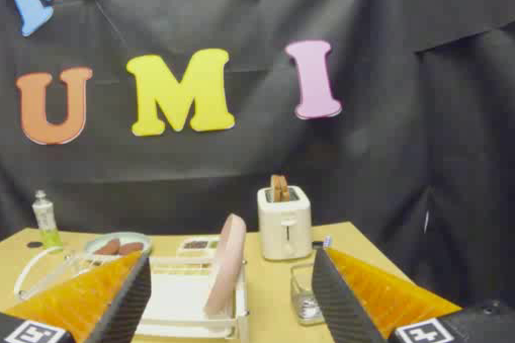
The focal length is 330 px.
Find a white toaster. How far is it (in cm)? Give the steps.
Location: (285, 215)
Opposite edges: (259, 224), (310, 221)
Apparent size = √((310 - 259)² + (224 - 221)²) = 51 px
Real size ≈ 12.4 cm
Depth = focal length · real size / apparent size = 330 · 12.4 / 51 = 80.2 cm
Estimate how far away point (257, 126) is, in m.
1.08
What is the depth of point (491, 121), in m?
0.73
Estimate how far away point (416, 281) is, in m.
1.05
